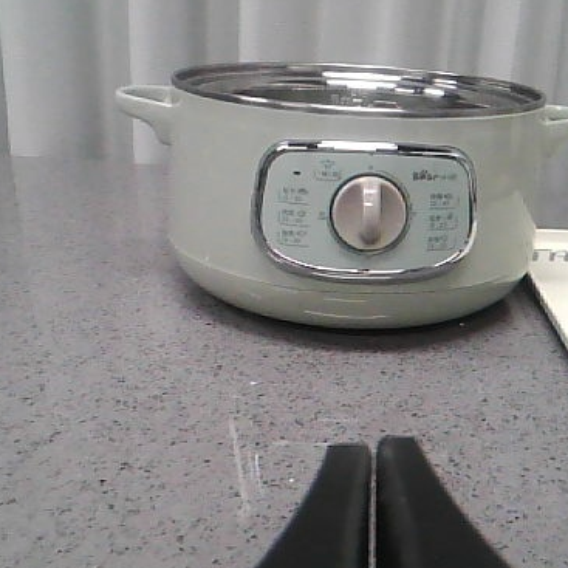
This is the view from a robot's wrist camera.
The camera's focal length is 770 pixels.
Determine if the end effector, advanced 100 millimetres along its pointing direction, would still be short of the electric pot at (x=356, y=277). yes
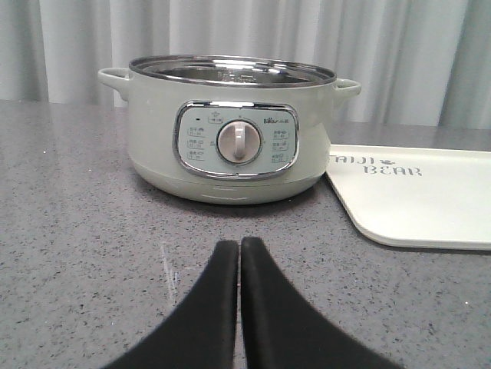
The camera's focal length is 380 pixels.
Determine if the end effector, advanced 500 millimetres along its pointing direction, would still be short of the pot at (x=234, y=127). no
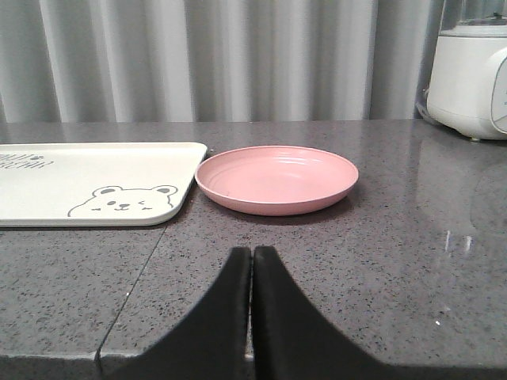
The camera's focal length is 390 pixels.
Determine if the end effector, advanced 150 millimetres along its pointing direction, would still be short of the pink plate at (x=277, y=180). yes
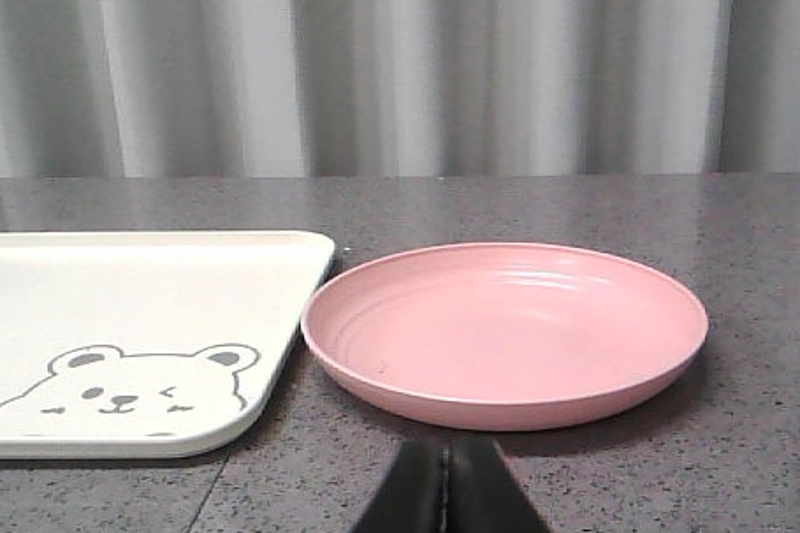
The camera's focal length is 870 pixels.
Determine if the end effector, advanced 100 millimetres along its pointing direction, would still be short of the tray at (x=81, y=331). yes
